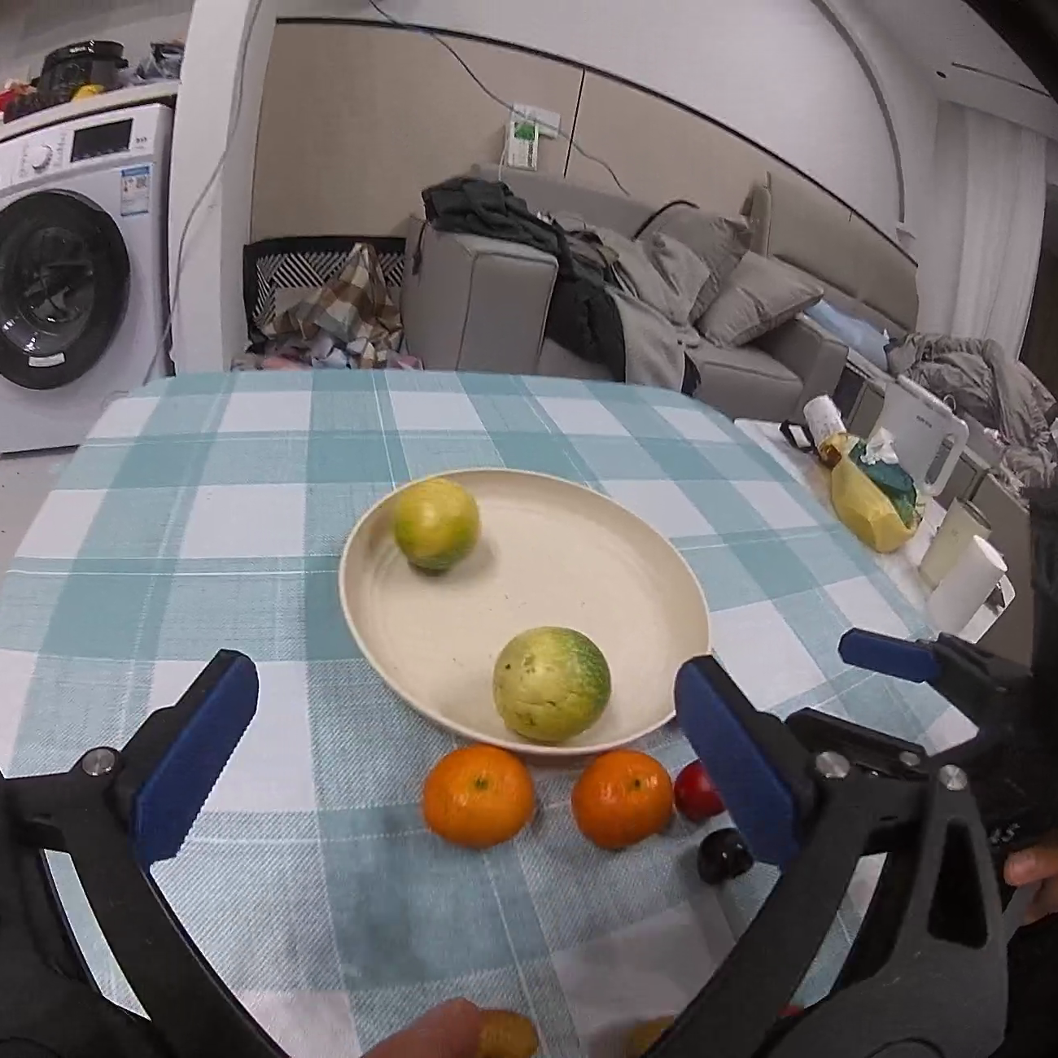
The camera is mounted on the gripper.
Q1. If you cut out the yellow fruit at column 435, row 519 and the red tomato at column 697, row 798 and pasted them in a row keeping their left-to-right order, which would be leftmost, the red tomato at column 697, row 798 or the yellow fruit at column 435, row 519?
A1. The yellow fruit

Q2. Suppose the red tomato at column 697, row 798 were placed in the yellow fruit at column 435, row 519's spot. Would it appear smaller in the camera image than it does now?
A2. Yes

